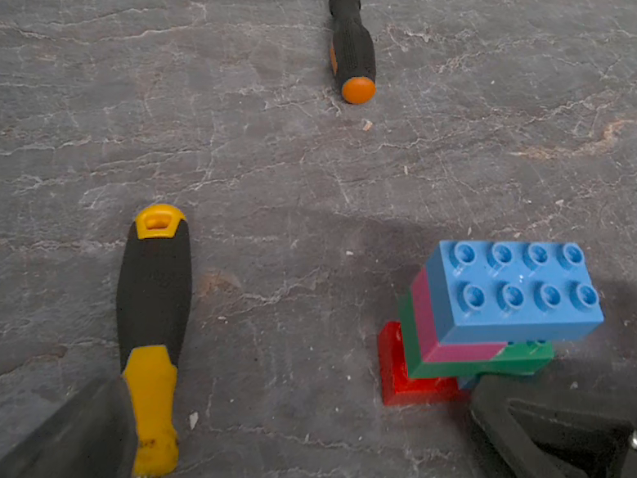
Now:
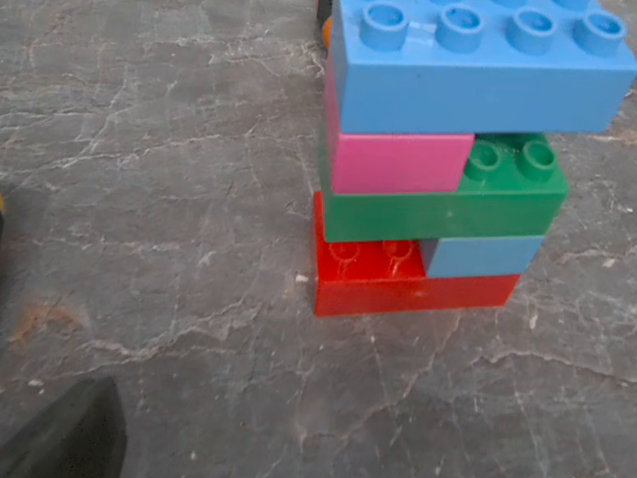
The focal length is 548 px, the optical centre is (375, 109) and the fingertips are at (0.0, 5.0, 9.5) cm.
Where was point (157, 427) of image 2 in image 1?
[290, 336]
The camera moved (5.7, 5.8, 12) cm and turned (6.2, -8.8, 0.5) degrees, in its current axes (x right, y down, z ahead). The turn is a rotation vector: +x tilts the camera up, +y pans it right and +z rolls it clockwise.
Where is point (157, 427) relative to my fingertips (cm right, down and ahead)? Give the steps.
In image 1: (290, 336)
Lens distortion: small
Without the rotation = (290, 336) rotated by (-6.2, 8.8, -0.5) degrees = (375, 406)
Parallax in x = 375 − 157 = 218 px
Pixels from centre = 375 − 375 = 0 px
Depth = (focal length × move right − pixels from centre × move ahead) / parallax = (548 × 5.7 − 0 × 12) / 218 = (3123.6 − 0) / 218 = 3123.6 / 218 = 14.3 cm
Right of the camera ≈ -5.7 cm
Down from the camera ≈ 7.8 cm
From the fingertips = (right, down, depth) − fingertips = (-5.7, 7.8, 14.3) − (0.0, 5.0, 9.5) = (-5.7, 2.8, 4.8) cm
Between the fingers? no
